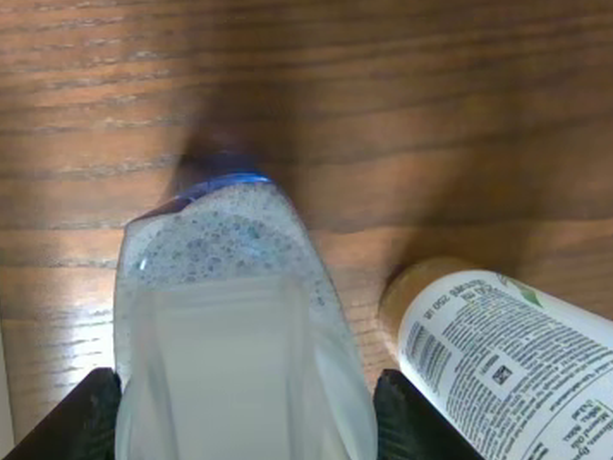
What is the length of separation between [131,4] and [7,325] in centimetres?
12.4

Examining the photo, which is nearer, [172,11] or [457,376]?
[457,376]

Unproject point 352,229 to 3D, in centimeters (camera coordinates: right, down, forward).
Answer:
(1.7, 0.0, 21.0)

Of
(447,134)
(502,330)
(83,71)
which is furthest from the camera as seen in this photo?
(447,134)

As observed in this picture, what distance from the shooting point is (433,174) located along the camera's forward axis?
0.693ft

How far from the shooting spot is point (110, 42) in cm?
18.5

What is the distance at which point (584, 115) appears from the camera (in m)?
0.216

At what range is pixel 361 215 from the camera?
0.210 meters

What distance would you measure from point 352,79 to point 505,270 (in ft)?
0.307

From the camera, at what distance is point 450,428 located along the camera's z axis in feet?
0.246

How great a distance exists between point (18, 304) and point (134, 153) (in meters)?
0.071

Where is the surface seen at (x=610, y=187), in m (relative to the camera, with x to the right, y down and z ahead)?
(0.115, -0.016, 0.223)

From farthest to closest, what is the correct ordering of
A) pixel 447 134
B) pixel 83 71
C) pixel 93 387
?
pixel 447 134 → pixel 83 71 → pixel 93 387

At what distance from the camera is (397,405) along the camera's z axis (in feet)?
0.281

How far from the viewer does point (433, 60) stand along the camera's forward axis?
204mm

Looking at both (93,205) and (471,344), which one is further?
(93,205)

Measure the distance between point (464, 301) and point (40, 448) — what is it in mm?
132

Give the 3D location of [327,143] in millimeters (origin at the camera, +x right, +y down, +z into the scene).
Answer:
(7, -31, 203)

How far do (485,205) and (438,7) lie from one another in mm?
74

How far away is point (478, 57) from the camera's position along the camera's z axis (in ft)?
0.678

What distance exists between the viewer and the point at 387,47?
0.201 meters

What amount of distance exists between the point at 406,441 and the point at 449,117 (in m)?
0.152
